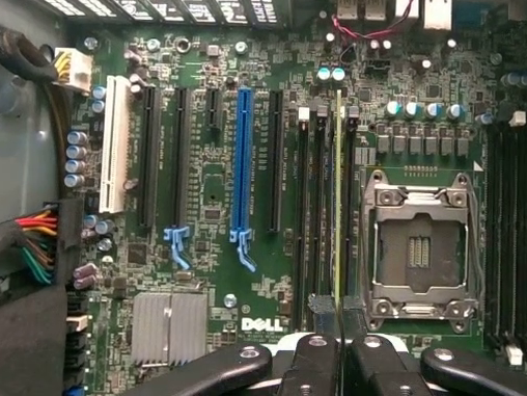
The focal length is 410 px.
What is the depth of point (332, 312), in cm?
12.5
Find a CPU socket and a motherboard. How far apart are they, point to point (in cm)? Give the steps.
CPU socket: at (418, 245), depth ≈ 26.5 cm
Motherboard: at (210, 199), depth ≈ 26.7 cm
Gap across the image ≈ 13.9 cm
Depth gap = 26.7 - 26.5 = 0.2 cm
Distance = √(gap across the image² + depth gap²) = √(13.9² + 0.2²) = 13.9 cm
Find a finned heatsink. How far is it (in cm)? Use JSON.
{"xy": [167, 325], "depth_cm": 25.5}
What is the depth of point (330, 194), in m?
0.266
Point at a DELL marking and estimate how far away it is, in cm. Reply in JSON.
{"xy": [262, 323], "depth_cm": 26.3}
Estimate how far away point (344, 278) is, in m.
0.264
